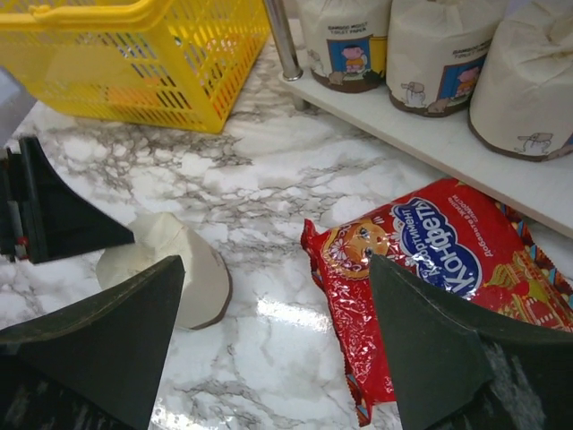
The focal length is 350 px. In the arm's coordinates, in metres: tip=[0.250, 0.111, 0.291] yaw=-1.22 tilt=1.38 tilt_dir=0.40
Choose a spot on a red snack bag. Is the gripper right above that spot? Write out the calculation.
Red snack bag: at (462, 241)
Going straight down, the gripper lands at: (337, 346)
Error right in the picture ≈ 0.134 m
Error up in the picture ≈ 0.092 m
Picture right, in the arm's axes = (cos(yaw), sin(yaw)) = (cos(-1.22), sin(-1.22)) = (0.344, -0.939)
Picture up, in the arm's axes = (-sin(yaw), cos(yaw)) = (0.939, 0.344)
Move = error right × picture right + error up × picture up = 0.134 × (0.344, -0.939) + 0.092 × (0.939, 0.344) = (0.132, -0.094) m
Goal = tip + move = (0.250, 0.111) + (0.132, -0.094) = (0.382, 0.017) m
Distance to move = √(0.132² + (-0.094)²) = 0.162 m
Lined up (within 0.02 m)? 0.162 ≥ 0.02, so no
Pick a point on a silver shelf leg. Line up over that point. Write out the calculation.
Silver shelf leg: at (273, 12)
Going straight down, the gripper lands at: (337, 346)
Error right in the picture ≈ -0.034 m
Error up in the picture ≈ 0.356 m
Picture right, in the arm's axes = (cos(yaw), sin(yaw)) = (cos(-1.22), sin(-1.22)) = (0.344, -0.939)
Picture up, in the arm's axes = (-sin(yaw), cos(yaw)) = (0.939, 0.344)
Move = error right × picture right + error up × picture up = -0.034 × (0.344, -0.939) + 0.356 × (0.939, 0.344) = (0.323, 0.154) m
Goal = tip + move = (0.250, 0.111) + (0.323, 0.154) = (0.573, 0.265) m
Distance to move = √(0.323² + 0.154²) = 0.358 m
Lined up to begin with (within 0.02 m)? 0.358 ≥ 0.02, so no
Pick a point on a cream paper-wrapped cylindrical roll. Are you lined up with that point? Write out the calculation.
Cream paper-wrapped cylindrical roll: at (522, 103)
Going straight down, the gripper lands at: (337, 346)
Error right in the picture ≈ 0.187 m
Error up in the picture ≈ 0.177 m
Picture right, in the arm's axes = (cos(yaw), sin(yaw)) = (cos(-1.22), sin(-1.22)) = (0.344, -0.939)
Picture up, in the arm's axes = (-sin(yaw), cos(yaw)) = (0.939, 0.344)
Move = error right × picture right + error up × picture up = 0.187 × (0.344, -0.939) + 0.177 × (0.939, 0.344) = (0.231, -0.115) m
Goal = tip + move = (0.250, 0.111) + (0.231, -0.115) = (0.481, -0.004) m
Distance to move = √(0.231² + (-0.115)²) = 0.258 m
Lined up (within 0.02 m)? 0.258 ≥ 0.02, so no
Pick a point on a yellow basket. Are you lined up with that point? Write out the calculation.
Yellow basket: at (167, 63)
Going straight down, the gripper lands at: (337, 346)
Error right in the picture ≈ -0.166 m
Error up in the picture ≈ 0.310 m
Picture right, in the arm's axes = (cos(yaw), sin(yaw)) = (cos(-1.22), sin(-1.22)) = (0.344, -0.939)
Picture up, in the arm's axes = (-sin(yaw), cos(yaw)) = (0.939, 0.344)
Move = error right × picture right + error up × picture up = -0.166 × (0.344, -0.939) + 0.310 × (0.939, 0.344) = (0.234, 0.263) m
Goal = tip + move = (0.250, 0.111) + (0.234, 0.263) = (0.484, 0.374) m
Distance to move = √(0.234² + 0.263²) = 0.352 m
Lined up (within 0.02 m)? 0.352 ≥ 0.02, so no
